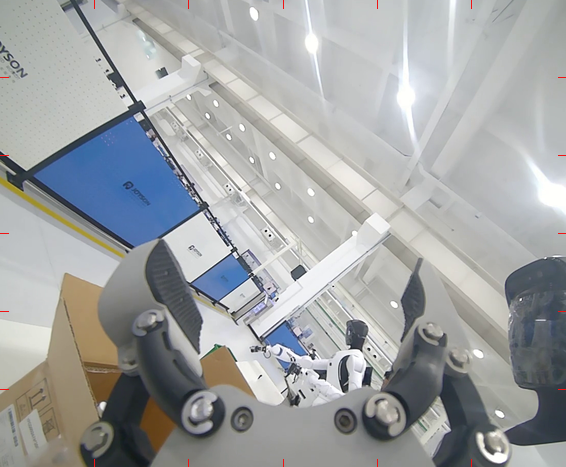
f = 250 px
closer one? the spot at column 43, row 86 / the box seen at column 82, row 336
The box seen at column 82, row 336, I think.
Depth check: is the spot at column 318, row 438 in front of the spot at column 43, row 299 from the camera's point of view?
yes
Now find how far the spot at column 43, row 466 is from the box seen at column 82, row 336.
Around 0.16 m, point to point.
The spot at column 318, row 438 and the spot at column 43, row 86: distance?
My estimate is 2.45 m.
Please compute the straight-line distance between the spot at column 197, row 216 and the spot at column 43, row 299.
About 1.90 m apart.
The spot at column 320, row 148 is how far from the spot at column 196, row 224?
Roughly 4.20 m in a straight line.
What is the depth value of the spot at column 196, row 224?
Depth: 3.22 m.
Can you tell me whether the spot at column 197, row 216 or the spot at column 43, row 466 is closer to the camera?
That's the spot at column 43, row 466.
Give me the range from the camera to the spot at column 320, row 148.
Looks like 6.26 m.
